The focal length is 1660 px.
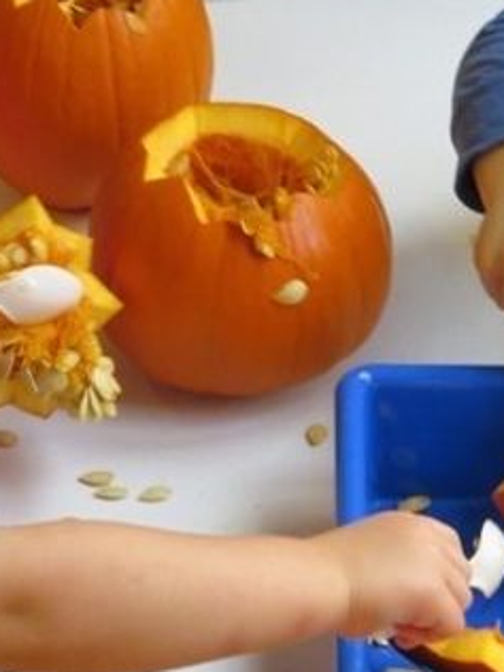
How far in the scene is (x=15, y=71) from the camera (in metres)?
1.02

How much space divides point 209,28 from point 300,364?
0.89 feet

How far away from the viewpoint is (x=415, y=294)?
3.33ft

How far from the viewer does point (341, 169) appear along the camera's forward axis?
94 cm

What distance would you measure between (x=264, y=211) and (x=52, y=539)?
1.13 ft

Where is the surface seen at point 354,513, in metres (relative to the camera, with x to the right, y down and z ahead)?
(0.05, 0.09, 0.81)

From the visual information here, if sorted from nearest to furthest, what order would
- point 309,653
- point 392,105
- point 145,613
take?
point 145,613 → point 309,653 → point 392,105

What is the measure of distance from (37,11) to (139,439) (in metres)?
0.28

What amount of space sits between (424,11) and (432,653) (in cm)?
64

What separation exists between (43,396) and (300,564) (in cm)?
26

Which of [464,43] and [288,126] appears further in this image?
[464,43]

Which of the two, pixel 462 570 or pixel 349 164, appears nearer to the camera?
pixel 462 570

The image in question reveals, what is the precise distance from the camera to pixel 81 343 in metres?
0.88

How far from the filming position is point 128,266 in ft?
3.00

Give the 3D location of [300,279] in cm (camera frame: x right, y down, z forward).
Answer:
(3, -3, 90)

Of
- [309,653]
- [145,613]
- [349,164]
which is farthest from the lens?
[349,164]

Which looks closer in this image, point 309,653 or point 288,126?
point 309,653

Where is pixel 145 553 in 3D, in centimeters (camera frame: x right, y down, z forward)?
(-4, 8, 62)

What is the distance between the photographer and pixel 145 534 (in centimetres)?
63

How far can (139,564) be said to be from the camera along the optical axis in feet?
2.03

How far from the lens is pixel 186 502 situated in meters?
0.86

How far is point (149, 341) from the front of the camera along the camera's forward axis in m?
0.92

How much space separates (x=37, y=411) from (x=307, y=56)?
1.41 feet
